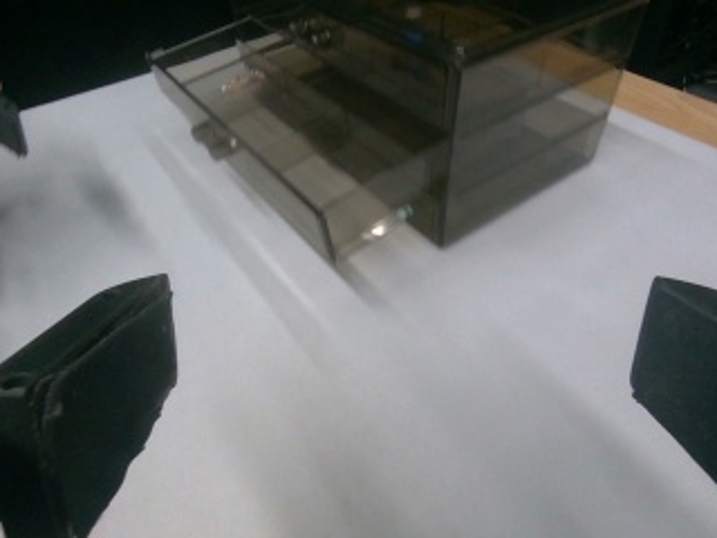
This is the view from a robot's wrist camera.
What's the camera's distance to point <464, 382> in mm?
Roughly 216 mm.
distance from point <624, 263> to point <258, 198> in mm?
Estimated: 218 mm.
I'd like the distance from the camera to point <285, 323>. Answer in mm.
Close to 245 mm.
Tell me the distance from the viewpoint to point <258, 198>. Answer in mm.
Roughly 316 mm.
